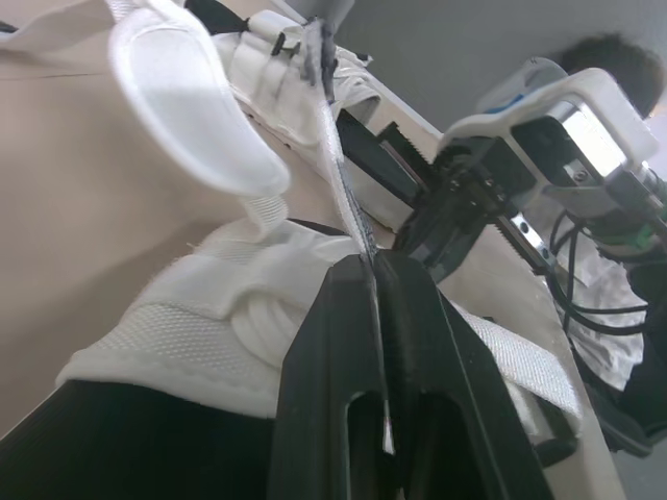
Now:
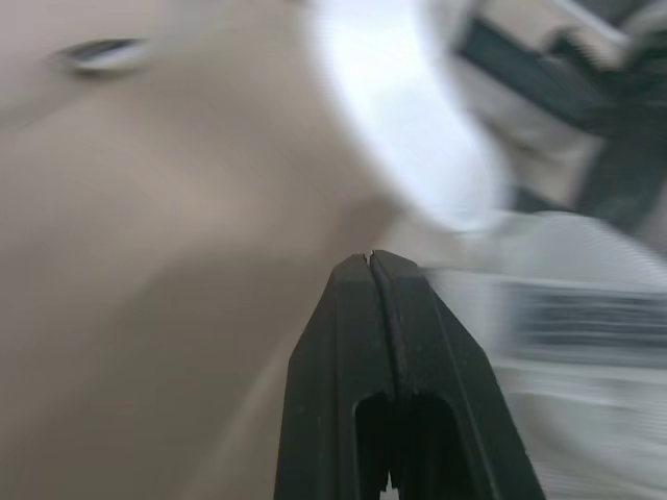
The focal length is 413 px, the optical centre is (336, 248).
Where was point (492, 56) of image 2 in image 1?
[357, 149]
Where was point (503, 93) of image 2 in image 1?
[365, 179]
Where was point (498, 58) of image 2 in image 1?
[362, 152]
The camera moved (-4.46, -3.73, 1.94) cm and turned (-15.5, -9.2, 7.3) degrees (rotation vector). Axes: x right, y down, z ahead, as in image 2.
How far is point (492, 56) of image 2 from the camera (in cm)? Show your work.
Match in image 1: (357, 149)
Lens distortion: small
Without the rotation = (357, 149) rotated by (15.5, 9.2, -7.3) degrees = (409, 9)
Parallax in x = 409 − 492 = -83 px
Pixels from centre = 409 − 336 = 73 px
Depth = (focal length × move right − pixels from centre × move ahead) / parallax = (413 × (-4.46) − 73 × 1.94) / (-83) = (-1841.98 − 141.62) / (-83) = -1983.6 / (-83) = 23.9 cm
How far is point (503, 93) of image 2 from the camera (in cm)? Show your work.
Match in image 1: (365, 179)
Lens distortion: small
Without the rotation = (365, 179) rotated by (15.5, 9.2, -7.3) degrees = (421, 44)
Parallax in x = 421 − 503 = -82 px
Pixels from centre = 421 − 336 = 85 px
Depth = (focal length × move right − pixels from centre × move ahead) / parallax = (413 × (-4.46) − 85 × 1.94) / (-82) = (-1841.98 − 164.9) / (-82) = -2006.88 / (-82) = 24.5 cm
